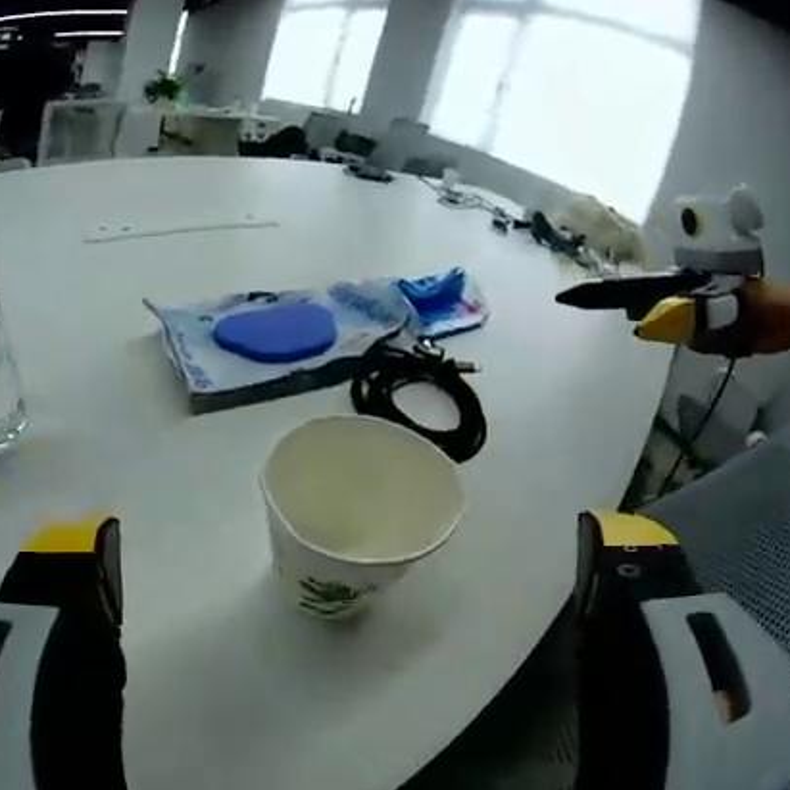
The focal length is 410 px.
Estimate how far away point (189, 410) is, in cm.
25.5
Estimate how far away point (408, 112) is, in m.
2.647
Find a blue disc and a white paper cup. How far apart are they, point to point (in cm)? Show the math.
Blue disc: at (281, 331), depth ≈ 33.4 cm
White paper cup: at (362, 494), depth ≈ 17.8 cm
Difference across the image ≈ 9.9 cm
Depth difference = 33.4 - 17.8 = 15.6 cm
Total distance = sqrt(difference across the image^2 + depth difference^2) = sqrt(9.9^2 + 15.6^2) = 18.5 cm
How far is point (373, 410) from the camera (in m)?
0.284
